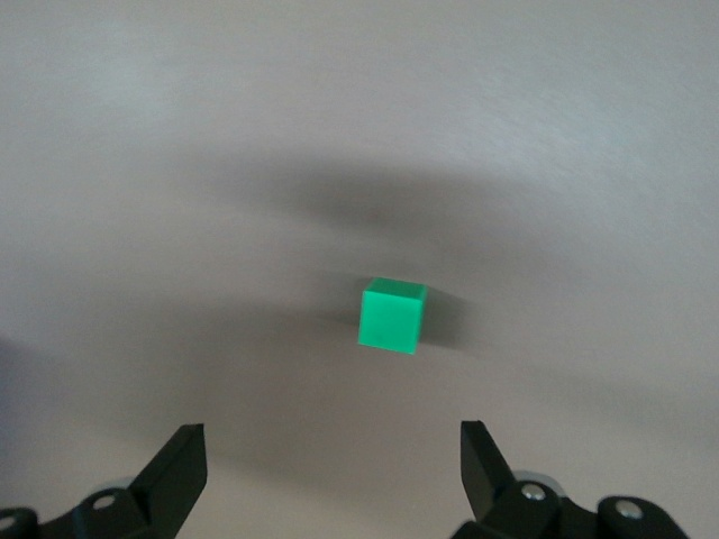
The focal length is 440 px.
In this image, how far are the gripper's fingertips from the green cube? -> 107 millimetres
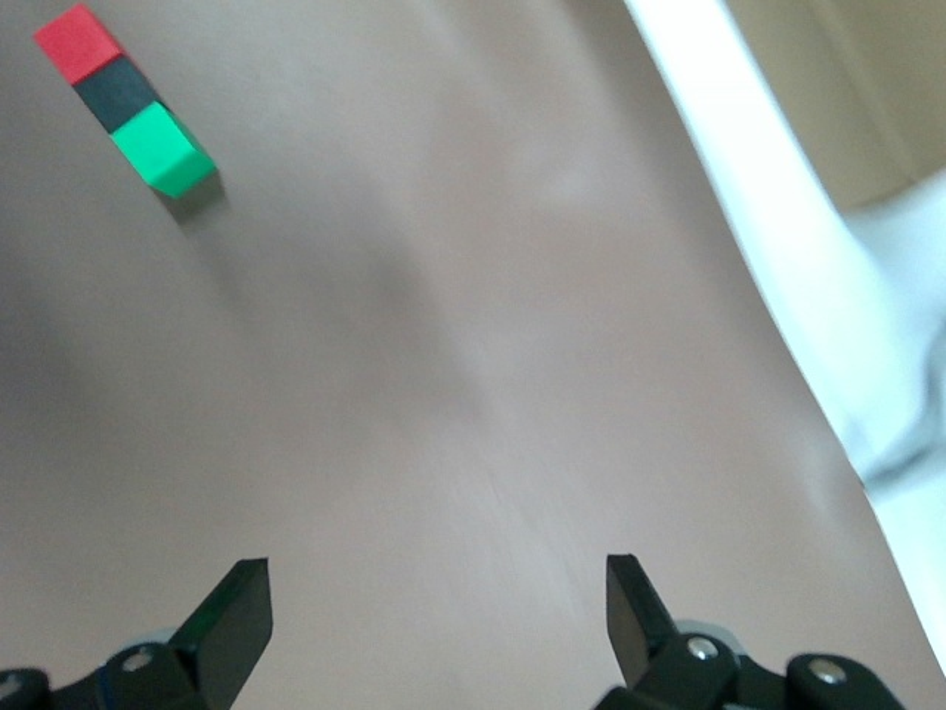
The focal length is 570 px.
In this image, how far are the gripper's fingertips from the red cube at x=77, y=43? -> 353 millimetres
